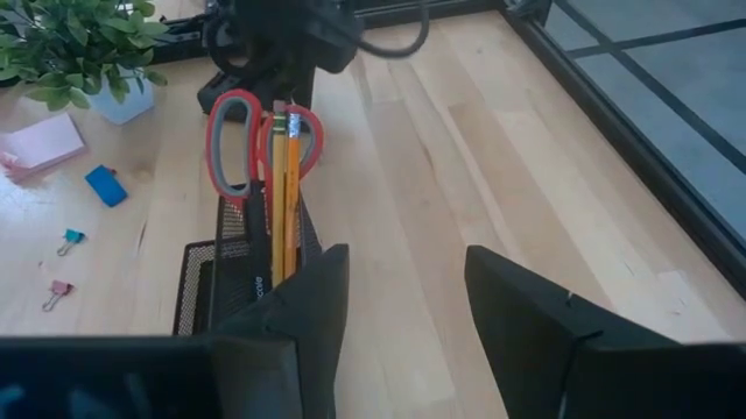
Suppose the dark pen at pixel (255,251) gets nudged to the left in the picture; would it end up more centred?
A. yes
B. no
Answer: B
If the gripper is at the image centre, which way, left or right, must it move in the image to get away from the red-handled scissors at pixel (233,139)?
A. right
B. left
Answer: A
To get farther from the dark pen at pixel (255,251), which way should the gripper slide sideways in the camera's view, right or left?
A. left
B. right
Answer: B
